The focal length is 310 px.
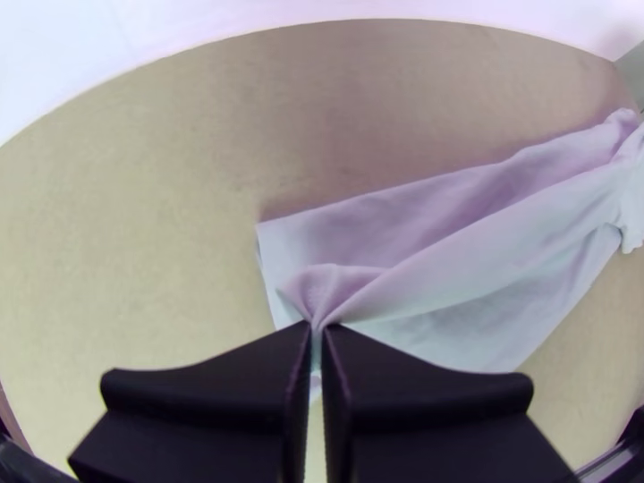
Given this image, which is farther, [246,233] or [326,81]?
[326,81]

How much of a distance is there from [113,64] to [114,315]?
0.669ft

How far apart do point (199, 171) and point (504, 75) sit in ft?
1.092

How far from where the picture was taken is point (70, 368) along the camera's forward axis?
159 millimetres

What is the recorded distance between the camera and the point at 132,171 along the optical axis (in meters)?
0.187

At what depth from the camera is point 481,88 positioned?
257 millimetres

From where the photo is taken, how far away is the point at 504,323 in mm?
216

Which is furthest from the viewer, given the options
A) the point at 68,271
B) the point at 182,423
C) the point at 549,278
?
the point at 549,278

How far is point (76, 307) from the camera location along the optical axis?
16.7 centimetres

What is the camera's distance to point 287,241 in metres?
0.197

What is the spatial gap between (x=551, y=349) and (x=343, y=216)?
25.4 centimetres

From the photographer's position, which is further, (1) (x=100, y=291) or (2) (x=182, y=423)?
(1) (x=100, y=291)

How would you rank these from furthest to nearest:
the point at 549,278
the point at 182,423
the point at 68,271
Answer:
the point at 549,278 > the point at 68,271 > the point at 182,423

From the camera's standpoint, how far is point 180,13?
0.173 m

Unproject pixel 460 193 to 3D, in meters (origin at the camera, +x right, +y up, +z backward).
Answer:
(0.098, 0.034, -0.204)

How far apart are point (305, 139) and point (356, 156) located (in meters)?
0.039

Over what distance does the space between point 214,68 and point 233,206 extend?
0.118 meters

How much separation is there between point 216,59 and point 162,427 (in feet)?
0.831

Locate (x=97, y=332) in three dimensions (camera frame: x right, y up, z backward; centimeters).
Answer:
(-15.8, -6.4, -16.8)

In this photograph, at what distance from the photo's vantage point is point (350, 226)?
7.57 inches

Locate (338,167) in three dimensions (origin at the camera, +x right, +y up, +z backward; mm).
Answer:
(12, 52, -215)

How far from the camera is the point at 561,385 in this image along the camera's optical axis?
0.235 metres
